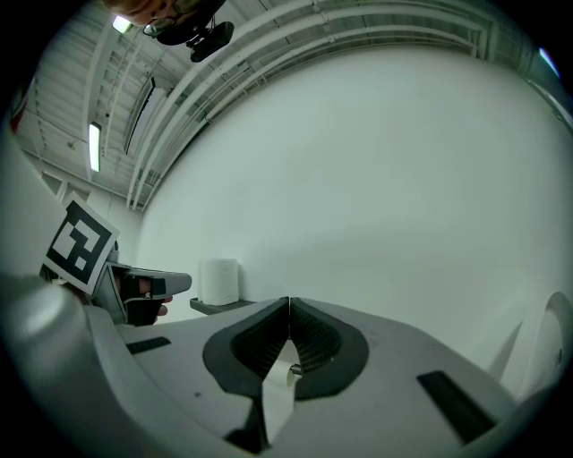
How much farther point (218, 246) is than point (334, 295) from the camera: 8 inches.
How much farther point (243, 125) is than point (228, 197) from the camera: 7 inches.
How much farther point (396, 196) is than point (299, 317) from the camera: 5 inches.
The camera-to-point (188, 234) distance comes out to 23 inches.
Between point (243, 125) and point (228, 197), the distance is 21 inches.
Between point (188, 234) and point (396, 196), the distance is 32 inches.
